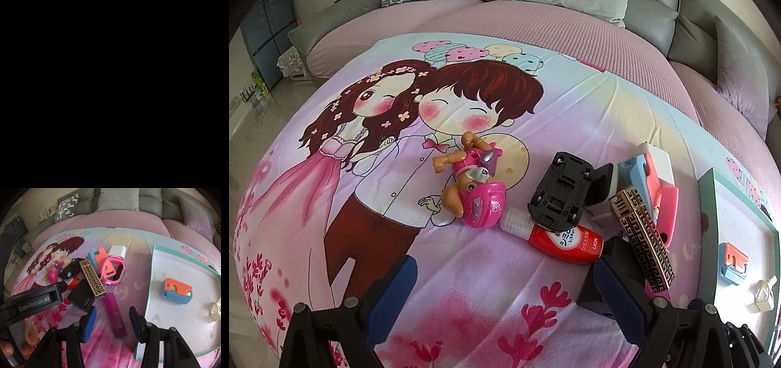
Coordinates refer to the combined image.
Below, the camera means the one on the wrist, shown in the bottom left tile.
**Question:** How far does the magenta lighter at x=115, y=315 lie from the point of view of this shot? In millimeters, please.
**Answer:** I'd say 133 millimeters.

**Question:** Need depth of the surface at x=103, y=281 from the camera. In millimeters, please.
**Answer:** 151 millimeters or so.

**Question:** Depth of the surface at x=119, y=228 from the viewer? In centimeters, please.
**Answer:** 30.0 centimeters, roughly.

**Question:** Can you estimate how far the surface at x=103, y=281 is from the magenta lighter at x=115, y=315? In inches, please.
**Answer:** ~2.4 inches

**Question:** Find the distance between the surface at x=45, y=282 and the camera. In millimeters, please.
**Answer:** Looks like 201 millimeters.

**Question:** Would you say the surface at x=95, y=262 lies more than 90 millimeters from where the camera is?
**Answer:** yes

